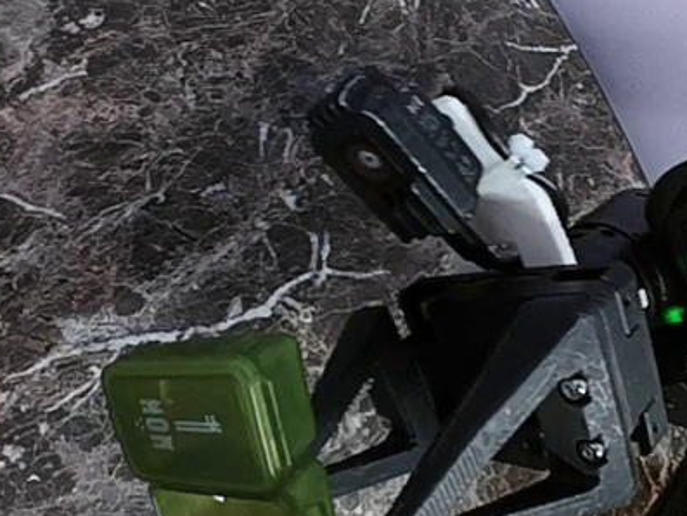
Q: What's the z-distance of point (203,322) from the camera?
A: 30.9 cm
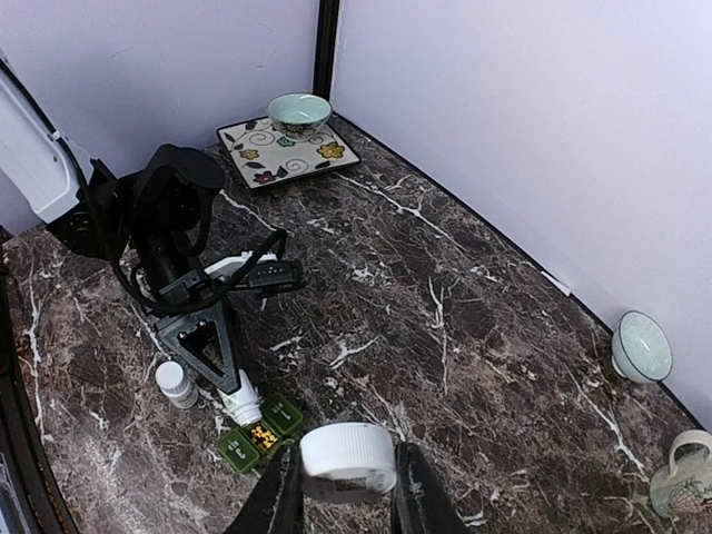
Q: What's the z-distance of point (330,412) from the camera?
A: 38.7 cm
